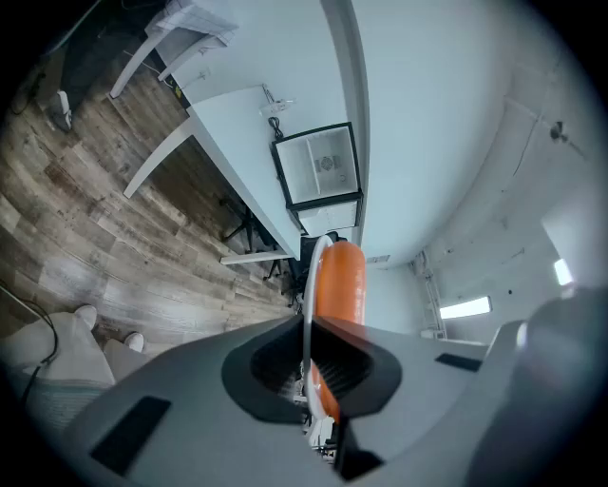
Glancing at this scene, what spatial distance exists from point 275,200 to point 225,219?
2.682 ft

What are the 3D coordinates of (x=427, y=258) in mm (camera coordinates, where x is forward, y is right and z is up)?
(2714, 2818, -326)

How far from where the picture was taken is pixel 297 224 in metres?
1.120

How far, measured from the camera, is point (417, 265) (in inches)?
125.04

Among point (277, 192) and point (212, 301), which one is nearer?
point (277, 192)

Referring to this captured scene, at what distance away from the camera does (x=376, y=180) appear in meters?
1.423

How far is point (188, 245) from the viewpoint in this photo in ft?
2.912

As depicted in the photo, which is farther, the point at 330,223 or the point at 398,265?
the point at 398,265

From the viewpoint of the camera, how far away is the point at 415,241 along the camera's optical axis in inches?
98.83

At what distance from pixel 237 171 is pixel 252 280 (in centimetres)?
138.1

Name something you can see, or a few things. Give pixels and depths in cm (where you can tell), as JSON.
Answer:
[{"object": "orange food", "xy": [339, 282], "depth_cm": 12.8}, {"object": "plate", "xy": [307, 314]}]

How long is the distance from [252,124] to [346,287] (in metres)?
0.823

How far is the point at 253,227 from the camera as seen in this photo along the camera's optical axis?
1619 millimetres

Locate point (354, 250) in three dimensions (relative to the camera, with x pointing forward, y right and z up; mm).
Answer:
(142, 51, -7)

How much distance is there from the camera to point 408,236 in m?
2.366

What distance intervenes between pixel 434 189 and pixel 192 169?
2646 mm

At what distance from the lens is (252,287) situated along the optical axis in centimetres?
156.9
